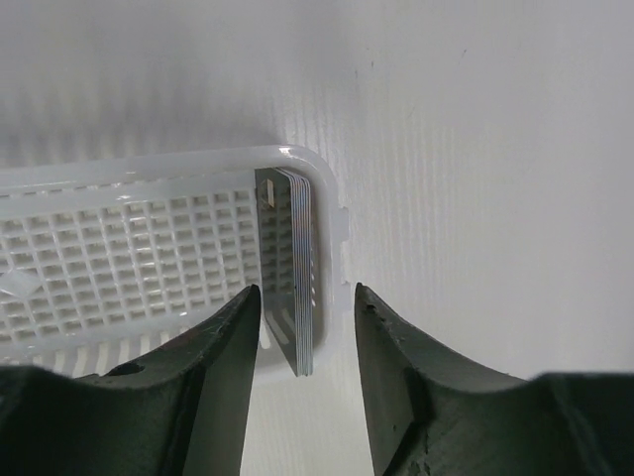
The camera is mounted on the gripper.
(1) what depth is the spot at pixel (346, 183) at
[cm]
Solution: 20.1 cm, roughly.
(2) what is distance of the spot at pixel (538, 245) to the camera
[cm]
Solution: The spot at pixel (538, 245) sits about 25.7 cm away.
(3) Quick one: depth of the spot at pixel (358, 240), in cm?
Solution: 21.4 cm from the camera.
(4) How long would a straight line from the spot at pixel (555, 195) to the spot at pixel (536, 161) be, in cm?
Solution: Around 3.1 cm, point to point.
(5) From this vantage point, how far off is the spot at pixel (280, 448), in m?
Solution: Approximately 0.250 m.
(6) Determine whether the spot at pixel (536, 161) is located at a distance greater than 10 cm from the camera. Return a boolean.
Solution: true
